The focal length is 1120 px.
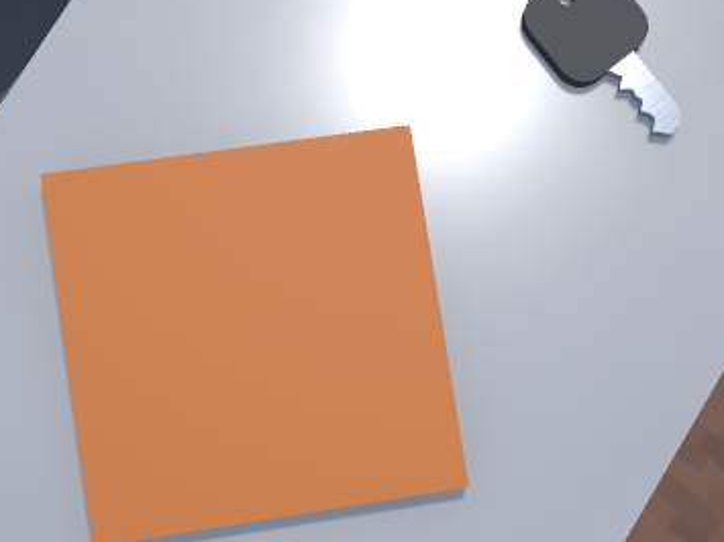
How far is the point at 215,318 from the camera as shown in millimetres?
232

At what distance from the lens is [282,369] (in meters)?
0.230

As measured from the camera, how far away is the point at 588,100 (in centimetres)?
25.0

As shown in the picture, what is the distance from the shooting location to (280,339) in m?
0.231

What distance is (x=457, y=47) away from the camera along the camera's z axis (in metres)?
0.251

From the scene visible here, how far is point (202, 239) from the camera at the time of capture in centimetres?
23.5

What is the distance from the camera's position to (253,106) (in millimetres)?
246
